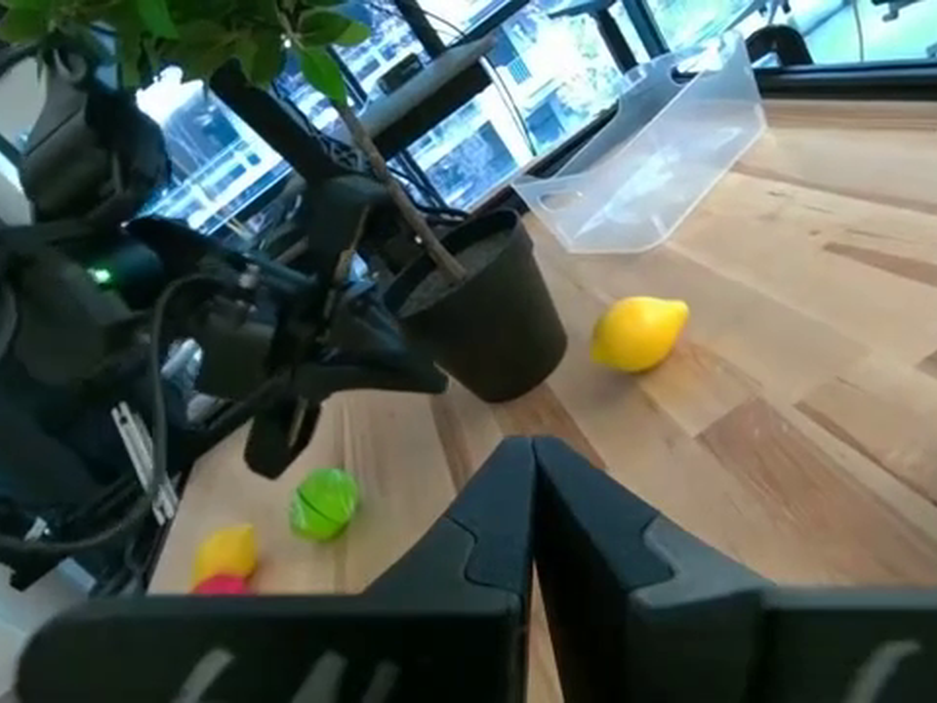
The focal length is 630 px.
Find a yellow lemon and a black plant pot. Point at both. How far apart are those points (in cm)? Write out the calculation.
Yellow lemon: at (641, 325), depth ≈ 38.0 cm
Black plant pot: at (488, 330), depth ≈ 41.2 cm
Difference across the image ≈ 9.1 cm
Depth difference = 41.2 − 38.0 = 3.2 cm
Distance = √(difference across the image² + depth difference²) = √(9.1² + 3.2²) = 9.6 cm
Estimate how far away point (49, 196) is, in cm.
32.3
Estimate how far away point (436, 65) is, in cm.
122.9
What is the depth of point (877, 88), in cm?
47.5
